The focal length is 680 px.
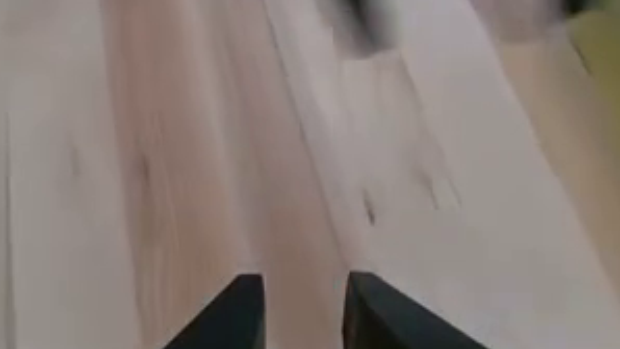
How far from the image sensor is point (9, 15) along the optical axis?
30.3 centimetres

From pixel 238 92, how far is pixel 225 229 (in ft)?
0.220

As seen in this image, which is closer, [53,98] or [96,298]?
[96,298]

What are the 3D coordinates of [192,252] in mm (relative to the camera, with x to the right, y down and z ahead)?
(-44, 29, 250)

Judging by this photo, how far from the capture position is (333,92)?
299mm

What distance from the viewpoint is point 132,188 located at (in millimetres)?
262

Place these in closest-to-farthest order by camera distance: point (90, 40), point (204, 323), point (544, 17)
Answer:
point (204, 323) → point (90, 40) → point (544, 17)

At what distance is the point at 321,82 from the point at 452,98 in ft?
0.188

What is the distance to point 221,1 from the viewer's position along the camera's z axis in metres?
0.322

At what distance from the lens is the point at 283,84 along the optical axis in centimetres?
29.8

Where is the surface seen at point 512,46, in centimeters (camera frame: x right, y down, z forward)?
(9.2, -5.9, 32.5)

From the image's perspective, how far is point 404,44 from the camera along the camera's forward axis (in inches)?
12.56

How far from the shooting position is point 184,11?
12.41 inches

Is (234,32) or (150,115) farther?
(234,32)

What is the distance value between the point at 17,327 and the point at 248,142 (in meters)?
0.114

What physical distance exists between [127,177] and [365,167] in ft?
0.312

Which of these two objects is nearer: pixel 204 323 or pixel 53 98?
pixel 204 323

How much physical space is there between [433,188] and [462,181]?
13mm

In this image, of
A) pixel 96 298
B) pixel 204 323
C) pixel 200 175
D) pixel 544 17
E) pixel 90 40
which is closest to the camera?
pixel 204 323

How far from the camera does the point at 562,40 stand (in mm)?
331

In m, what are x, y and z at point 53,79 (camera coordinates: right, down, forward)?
(-0.111, -0.041, 0.286)

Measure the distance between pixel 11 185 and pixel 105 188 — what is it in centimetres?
3.7

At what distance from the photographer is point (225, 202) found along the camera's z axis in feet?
0.863
